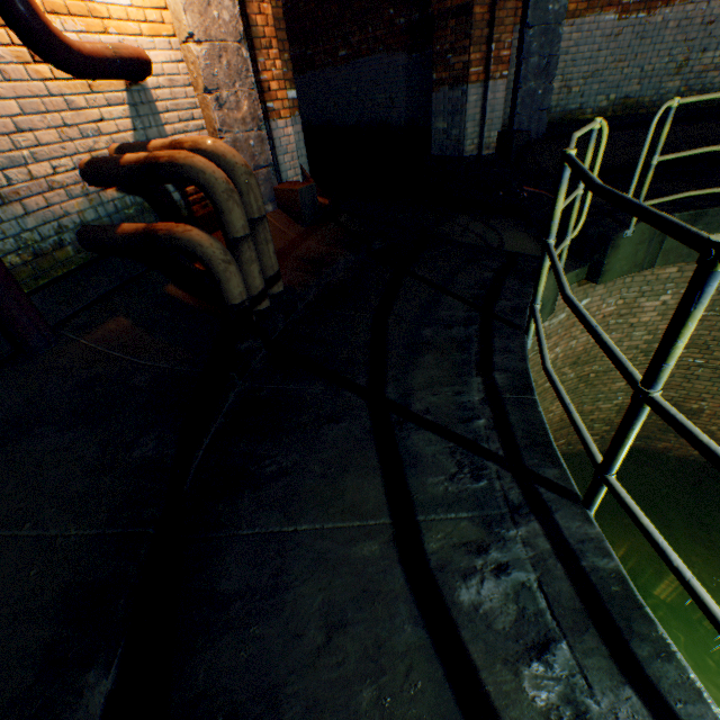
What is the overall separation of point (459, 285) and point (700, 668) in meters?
12.7

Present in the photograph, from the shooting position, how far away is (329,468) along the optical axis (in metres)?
1.96

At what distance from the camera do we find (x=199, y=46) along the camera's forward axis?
3.39 metres

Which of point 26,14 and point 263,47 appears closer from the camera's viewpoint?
point 26,14

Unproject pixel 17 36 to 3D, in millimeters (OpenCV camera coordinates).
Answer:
(-2083, -1967, 2189)

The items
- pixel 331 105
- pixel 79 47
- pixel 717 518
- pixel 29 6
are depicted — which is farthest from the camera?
pixel 331 105

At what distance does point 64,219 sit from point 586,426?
8.50m

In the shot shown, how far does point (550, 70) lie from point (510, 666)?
816 centimetres

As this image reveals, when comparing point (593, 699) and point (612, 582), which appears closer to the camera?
point (593, 699)

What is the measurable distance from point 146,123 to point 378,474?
3.70m

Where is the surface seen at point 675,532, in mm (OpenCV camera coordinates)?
(7601, 4160, 8672)

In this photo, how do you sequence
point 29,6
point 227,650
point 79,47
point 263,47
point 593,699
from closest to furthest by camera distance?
point 593,699 → point 227,650 → point 29,6 → point 79,47 → point 263,47

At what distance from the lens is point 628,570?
1019cm

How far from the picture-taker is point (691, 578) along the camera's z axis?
117 centimetres

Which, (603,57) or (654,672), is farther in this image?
(603,57)

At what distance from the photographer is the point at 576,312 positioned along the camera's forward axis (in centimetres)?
166

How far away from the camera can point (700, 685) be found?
1.16 meters

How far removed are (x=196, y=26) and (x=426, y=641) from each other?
488cm

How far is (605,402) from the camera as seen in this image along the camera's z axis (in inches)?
268

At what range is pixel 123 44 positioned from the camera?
272 cm

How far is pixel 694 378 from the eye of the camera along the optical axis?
6.37m

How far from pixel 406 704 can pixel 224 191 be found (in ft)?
9.92

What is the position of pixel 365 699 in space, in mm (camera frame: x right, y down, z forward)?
(17, 1138, 1208)
